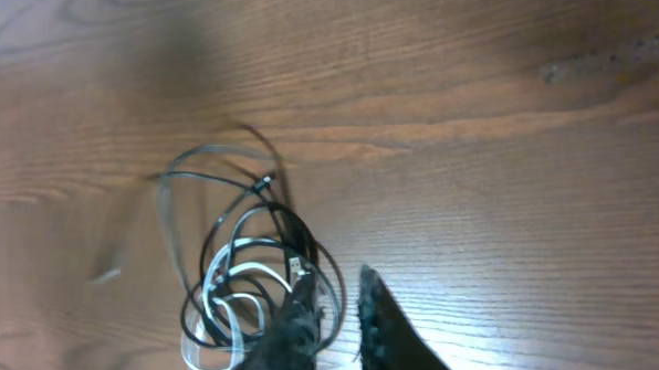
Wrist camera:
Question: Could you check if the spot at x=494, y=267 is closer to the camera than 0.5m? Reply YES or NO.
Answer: YES.

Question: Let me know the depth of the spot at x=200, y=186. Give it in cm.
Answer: Roughly 38.0cm.

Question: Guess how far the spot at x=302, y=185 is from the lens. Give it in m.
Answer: Roughly 0.332m.

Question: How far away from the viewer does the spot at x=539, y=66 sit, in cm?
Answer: Roughly 25.7cm.

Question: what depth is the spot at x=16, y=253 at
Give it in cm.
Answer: Roughly 51.4cm.

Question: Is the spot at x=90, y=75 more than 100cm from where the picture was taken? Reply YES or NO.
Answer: NO.

